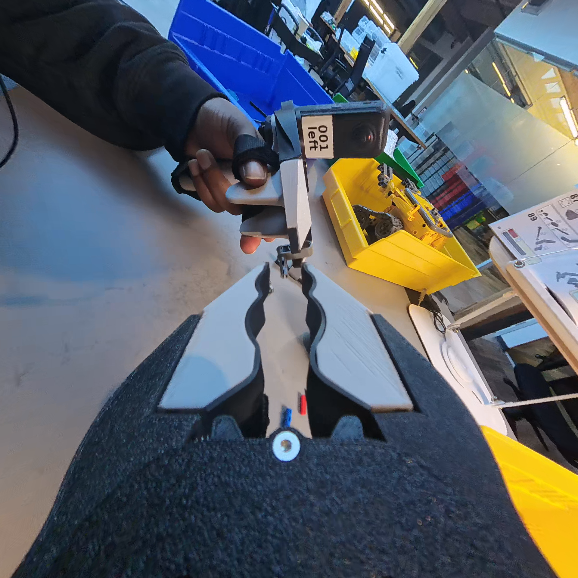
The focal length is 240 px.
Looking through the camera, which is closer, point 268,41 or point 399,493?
point 399,493

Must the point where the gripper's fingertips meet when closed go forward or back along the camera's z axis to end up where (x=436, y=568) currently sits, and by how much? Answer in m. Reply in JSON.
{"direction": "back", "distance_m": 0.115}

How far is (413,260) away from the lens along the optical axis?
0.40 meters

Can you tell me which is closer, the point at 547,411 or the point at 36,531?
the point at 36,531

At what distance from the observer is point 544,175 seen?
129.20 inches

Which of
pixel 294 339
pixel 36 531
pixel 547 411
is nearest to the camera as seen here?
pixel 36 531

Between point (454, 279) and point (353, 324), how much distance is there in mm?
491

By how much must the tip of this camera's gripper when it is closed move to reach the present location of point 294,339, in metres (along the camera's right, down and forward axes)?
(0.005, 0.067, 0.101)

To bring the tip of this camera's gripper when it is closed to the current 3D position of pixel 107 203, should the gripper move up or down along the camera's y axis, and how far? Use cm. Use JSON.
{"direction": "up", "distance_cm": 6.0}

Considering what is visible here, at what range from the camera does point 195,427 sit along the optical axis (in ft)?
0.19

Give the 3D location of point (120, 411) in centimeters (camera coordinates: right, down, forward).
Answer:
(-4.3, 3.1, 6.2)

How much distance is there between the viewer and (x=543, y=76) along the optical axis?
3643 mm

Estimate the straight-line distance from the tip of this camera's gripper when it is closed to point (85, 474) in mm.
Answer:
123

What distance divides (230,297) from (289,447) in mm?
65

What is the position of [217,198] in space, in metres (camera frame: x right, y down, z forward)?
(-0.064, -0.081, 0.216)

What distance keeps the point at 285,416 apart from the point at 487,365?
3.02 meters

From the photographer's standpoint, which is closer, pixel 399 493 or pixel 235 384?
pixel 399 493

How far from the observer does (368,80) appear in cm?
302.9

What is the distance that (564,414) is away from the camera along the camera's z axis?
1605 millimetres

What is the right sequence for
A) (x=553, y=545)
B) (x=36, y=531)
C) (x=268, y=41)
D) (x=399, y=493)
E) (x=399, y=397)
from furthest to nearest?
1. (x=268, y=41)
2. (x=553, y=545)
3. (x=36, y=531)
4. (x=399, y=397)
5. (x=399, y=493)

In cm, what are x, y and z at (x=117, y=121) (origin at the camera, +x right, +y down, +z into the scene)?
(-16.8, -16.4, 23.8)

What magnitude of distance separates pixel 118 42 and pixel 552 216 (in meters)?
0.55

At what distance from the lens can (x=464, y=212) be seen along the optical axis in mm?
4214

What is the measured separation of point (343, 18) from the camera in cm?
466.0

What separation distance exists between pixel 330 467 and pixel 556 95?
230.83 inches

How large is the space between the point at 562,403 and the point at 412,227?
2.16m

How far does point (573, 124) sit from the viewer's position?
3.27 meters
